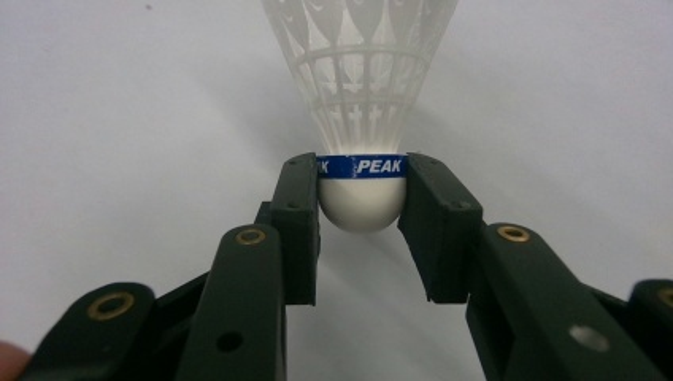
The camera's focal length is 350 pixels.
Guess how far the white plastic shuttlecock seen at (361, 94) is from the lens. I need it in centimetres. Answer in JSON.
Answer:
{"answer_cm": 9.6}
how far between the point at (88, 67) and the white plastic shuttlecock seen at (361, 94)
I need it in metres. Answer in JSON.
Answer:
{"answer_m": 0.135}
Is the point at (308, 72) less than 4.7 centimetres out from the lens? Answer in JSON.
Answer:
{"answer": false}
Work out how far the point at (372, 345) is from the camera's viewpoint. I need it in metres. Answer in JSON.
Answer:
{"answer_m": 0.123}
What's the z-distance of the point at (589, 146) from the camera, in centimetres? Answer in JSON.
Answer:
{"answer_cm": 14.9}
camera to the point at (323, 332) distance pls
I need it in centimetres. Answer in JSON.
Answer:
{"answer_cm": 12.4}
